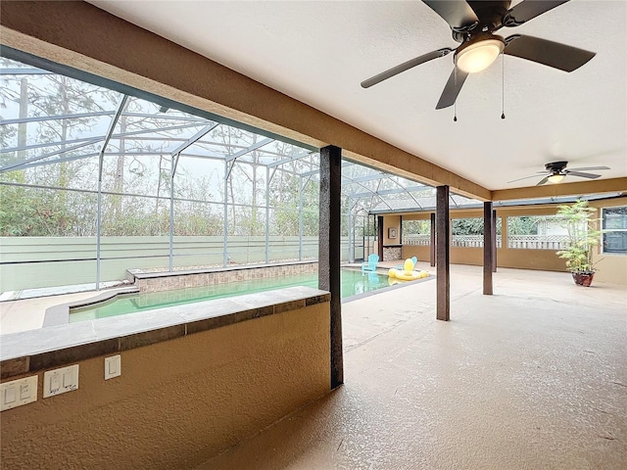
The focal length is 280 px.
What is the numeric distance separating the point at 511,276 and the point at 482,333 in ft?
20.8

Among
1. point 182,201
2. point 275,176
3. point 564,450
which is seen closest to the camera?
point 564,450

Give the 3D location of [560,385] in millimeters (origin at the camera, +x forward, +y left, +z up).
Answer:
(2488, -2171, -1320)

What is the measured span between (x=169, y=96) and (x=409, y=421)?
8.58ft

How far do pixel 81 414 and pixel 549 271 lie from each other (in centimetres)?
1264

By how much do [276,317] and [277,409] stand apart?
651 millimetres

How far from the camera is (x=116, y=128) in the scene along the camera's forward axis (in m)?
5.71

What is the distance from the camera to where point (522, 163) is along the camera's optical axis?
394 centimetres

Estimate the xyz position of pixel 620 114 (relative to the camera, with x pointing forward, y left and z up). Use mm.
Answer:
(2355, -2552, 1005)

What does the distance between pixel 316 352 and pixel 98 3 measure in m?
2.43

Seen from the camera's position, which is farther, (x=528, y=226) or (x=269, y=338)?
(x=528, y=226)

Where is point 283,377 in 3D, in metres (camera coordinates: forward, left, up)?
(2.06, 0.22, -1.03)

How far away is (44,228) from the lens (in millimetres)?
6391

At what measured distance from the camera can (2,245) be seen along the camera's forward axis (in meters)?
5.98

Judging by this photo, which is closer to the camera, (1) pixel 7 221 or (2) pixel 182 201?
(1) pixel 7 221

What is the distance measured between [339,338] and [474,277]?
7.78 m

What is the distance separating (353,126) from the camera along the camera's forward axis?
261 centimetres

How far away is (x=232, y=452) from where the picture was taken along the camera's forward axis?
1.69 m

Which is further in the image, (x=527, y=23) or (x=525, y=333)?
(x=525, y=333)

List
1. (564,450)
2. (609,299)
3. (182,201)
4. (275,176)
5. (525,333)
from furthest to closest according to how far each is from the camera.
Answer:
(275,176)
(182,201)
(609,299)
(525,333)
(564,450)

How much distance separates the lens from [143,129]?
5.72 meters

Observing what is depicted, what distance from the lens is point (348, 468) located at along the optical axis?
5.21ft

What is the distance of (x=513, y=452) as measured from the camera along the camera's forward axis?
1.71m
